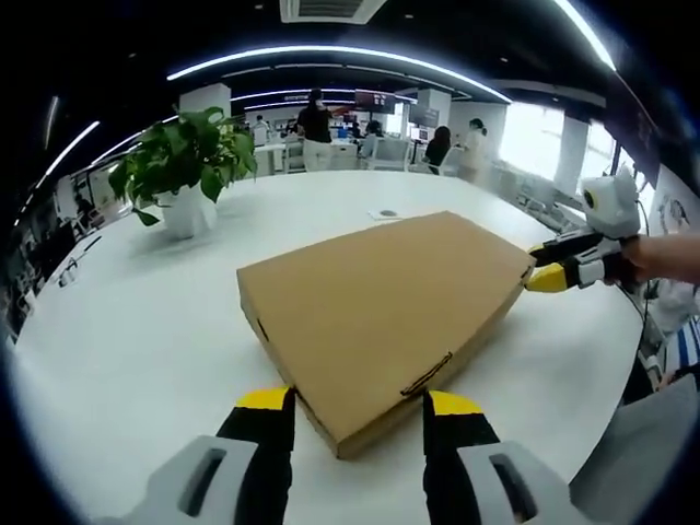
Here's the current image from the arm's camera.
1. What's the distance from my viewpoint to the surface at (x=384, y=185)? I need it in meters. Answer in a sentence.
The depth of the surface at (x=384, y=185) is 0.776 m.
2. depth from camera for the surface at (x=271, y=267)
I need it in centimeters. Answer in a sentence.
The surface at (x=271, y=267) sits 16.5 cm from the camera.
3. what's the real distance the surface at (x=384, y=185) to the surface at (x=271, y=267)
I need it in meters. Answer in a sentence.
The real-world distance between the surface at (x=384, y=185) and the surface at (x=271, y=267) is approximately 0.720 m.
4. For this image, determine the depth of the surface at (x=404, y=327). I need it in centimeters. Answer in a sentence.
Looking through the camera, the surface at (x=404, y=327) is about 13.0 cm away.
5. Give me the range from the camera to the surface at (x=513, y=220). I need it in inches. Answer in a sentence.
The surface at (x=513, y=220) appears at a camera distance of 25.4 in.
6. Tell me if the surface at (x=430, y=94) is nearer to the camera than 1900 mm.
No
